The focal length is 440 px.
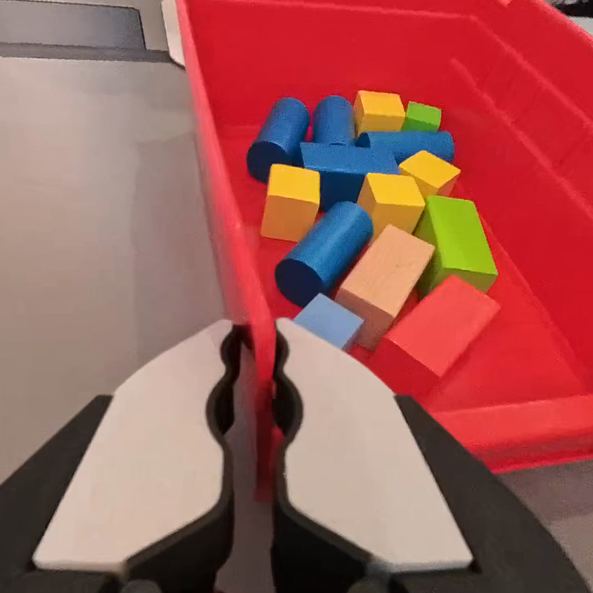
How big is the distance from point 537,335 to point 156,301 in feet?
0.687

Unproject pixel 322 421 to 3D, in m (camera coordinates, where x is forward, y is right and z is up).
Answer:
(0.086, 0.005, -0.026)

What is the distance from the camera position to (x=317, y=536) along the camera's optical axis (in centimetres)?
6.2

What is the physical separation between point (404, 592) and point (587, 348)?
9.04 inches

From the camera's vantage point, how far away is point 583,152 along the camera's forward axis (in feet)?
0.836

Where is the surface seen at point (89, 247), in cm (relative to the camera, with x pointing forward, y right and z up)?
(24.0, -11.7, 2.6)

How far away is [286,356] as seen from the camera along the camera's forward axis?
108mm

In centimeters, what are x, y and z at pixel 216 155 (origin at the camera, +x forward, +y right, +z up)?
(14.8, -2.7, 4.4)

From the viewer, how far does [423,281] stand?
9.89 inches

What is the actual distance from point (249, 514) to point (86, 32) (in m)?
0.443

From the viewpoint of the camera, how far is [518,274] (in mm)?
284

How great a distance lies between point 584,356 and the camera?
242 millimetres

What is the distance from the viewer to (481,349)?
239mm

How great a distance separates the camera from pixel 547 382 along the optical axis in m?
0.234

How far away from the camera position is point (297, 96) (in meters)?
0.334
